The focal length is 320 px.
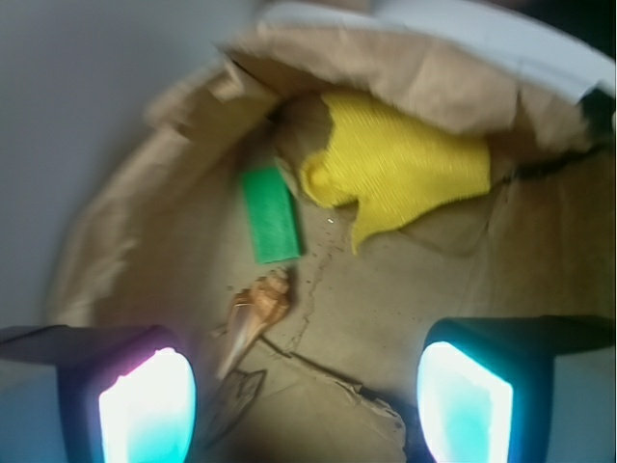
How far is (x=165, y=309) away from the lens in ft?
0.675

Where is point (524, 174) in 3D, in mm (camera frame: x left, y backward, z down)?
(-130, -171, -35)

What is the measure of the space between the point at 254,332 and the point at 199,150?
0.375 ft

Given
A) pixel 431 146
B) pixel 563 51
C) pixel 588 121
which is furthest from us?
pixel 563 51

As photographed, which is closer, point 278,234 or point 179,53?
point 179,53

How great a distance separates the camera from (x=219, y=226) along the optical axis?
0.220m

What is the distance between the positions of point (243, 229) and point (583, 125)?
0.603 ft

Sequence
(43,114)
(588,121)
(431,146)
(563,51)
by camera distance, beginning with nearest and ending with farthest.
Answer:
(588,121)
(43,114)
(431,146)
(563,51)

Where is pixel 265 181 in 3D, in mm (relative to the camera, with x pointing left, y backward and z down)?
(18, -207, -35)

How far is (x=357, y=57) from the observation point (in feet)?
0.352

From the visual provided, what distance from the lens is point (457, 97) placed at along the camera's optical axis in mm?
110

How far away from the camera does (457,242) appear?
19.8cm

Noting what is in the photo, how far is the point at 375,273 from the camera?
20.9cm

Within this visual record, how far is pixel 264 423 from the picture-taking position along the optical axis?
0.684 ft

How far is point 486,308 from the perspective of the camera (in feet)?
0.639

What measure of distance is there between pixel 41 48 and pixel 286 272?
0.562ft

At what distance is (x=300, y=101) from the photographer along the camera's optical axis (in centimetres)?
20.5

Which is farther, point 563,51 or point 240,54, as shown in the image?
point 563,51

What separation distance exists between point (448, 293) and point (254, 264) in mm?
128

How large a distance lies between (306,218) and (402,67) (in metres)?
0.121

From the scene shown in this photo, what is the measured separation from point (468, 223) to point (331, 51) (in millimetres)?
143

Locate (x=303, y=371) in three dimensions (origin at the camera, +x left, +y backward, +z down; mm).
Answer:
(-7, -207, 89)

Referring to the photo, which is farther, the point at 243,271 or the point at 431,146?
the point at 243,271
